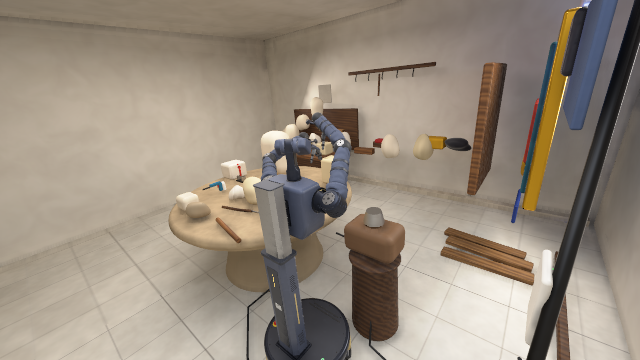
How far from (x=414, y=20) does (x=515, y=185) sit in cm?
247.3

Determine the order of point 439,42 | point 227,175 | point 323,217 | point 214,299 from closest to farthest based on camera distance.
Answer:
1. point 323,217
2. point 214,299
3. point 227,175
4. point 439,42

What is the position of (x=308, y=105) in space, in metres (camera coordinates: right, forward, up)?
(-0.224, 4.908, 1.448)

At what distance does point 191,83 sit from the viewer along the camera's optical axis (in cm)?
422.3

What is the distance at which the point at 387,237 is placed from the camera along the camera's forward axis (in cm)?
152.2

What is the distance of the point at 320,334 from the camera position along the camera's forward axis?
154.3 cm

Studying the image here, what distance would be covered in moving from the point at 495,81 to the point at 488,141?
58.6 centimetres

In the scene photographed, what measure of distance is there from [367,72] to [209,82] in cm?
274.6

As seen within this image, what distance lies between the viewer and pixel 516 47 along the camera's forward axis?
2.75 metres

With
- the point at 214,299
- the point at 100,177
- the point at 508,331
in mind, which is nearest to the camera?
the point at 508,331

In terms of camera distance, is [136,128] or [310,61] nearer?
[136,128]

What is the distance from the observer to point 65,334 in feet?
6.58

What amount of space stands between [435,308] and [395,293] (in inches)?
21.56

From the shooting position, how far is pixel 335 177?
3.925 feet

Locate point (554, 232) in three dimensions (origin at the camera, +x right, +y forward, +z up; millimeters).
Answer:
(2533, 2727, -567)

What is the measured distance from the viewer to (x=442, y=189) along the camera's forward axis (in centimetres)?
375.7

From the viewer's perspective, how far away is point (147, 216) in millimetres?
3936

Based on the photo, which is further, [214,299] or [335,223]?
[335,223]

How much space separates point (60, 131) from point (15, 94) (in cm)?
50.8

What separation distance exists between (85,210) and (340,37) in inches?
176.57

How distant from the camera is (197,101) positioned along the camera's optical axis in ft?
14.25

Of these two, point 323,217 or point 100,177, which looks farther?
point 100,177

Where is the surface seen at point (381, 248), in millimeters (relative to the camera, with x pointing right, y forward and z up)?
(373, 1532, -416)
